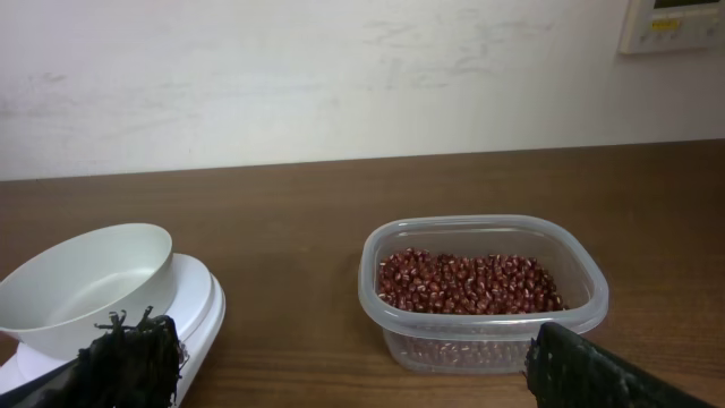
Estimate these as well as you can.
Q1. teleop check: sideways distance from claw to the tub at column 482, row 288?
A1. 0.091 meters to the right, roughly.

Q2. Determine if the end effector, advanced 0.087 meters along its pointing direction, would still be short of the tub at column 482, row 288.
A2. Yes.

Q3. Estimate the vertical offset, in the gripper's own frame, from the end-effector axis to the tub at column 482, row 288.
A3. It's 0.101 meters down.

